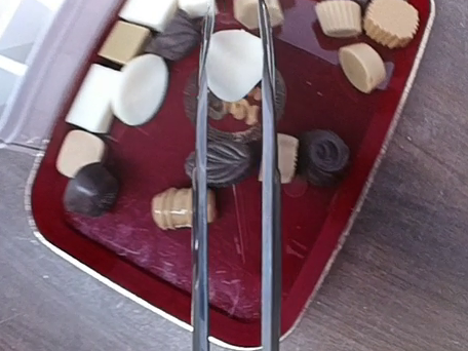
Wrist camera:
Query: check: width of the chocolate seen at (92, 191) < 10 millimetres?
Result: no
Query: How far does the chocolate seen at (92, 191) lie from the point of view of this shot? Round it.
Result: roughly 16 centimetres
